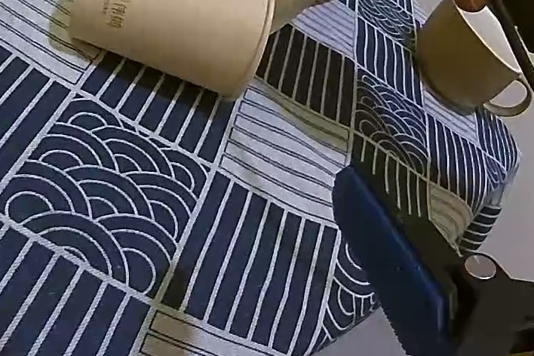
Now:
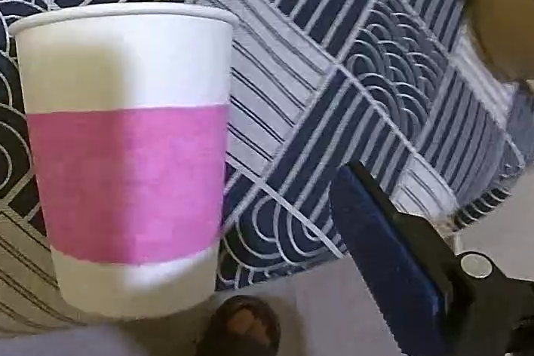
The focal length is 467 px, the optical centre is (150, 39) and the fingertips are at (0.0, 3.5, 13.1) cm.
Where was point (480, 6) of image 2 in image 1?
[425, 65]
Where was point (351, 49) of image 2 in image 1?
[356, 118]
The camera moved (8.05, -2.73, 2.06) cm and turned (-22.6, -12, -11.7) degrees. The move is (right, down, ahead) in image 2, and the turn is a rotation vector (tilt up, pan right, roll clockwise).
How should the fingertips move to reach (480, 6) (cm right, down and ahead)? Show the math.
Same point in image 1: (425, 65)
Lens distortion: too large to triangulate
Depth by eye ≈ 26.1 cm
Right of the camera ≈ 22.6 cm
Down from the camera ≈ -2.3 cm
Offset = (right, down, depth) - fingertips = (22.6, -2.3, 26.1) - (0.0, 3.5, 13.1) = (22.6, -5.8, 13.0) cm
Between the fingers? no
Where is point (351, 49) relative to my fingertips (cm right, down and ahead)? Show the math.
Same point in image 1: (356, 118)
Lens distortion: large, but it has little effect on this depth
With the camera's turn undone = (356, 118) rotated by (22.6, 12, 11.7) degrees = (481, -13)
Shift in x = 481 - 351 = 130 px
Pixels from centre = 481 - 150 = 331 px
Depth = (focal length * move right - pixels from centre * move ahead) / shift = (467 * 8.05 - 331 * 2.06) / 130 = (3759.35 - 681.86) / 130 = 3077.49 / 130 = 23.7 cm
Right of the camera ≈ 11.0 cm
Down from the camera ≈ 0.5 cm
Offset = (right, down, depth) - fingertips = (11.0, 0.5, 23.7) - (0.0, 3.5, 13.1) = (11.0, -3.0, 10.6) cm
Between the fingers? no
